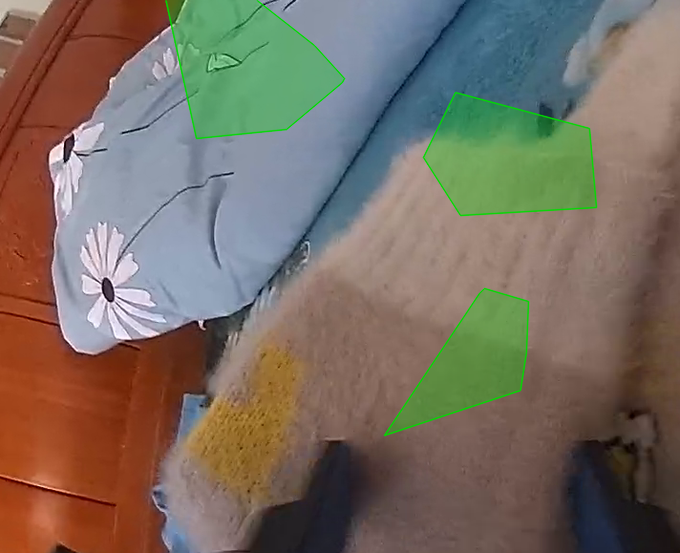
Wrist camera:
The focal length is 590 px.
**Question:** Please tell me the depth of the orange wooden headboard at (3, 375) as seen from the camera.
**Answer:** 81.3 centimeters

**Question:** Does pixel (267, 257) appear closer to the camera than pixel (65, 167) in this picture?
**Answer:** yes

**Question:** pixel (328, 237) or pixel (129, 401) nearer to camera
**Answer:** pixel (328, 237)

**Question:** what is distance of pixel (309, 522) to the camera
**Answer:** 9.5 centimeters

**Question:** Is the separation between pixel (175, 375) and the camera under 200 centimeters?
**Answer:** yes

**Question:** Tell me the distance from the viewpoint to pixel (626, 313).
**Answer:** 11.9 centimeters

